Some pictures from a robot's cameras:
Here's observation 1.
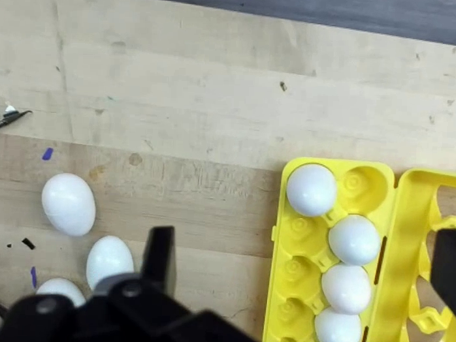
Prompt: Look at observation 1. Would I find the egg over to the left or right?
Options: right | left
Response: left

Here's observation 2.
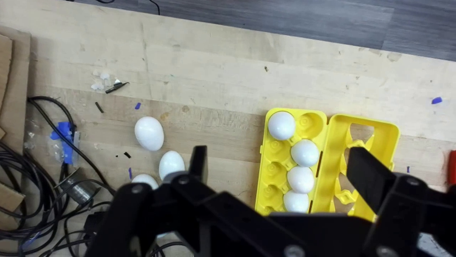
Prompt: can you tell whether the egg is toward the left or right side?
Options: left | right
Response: left

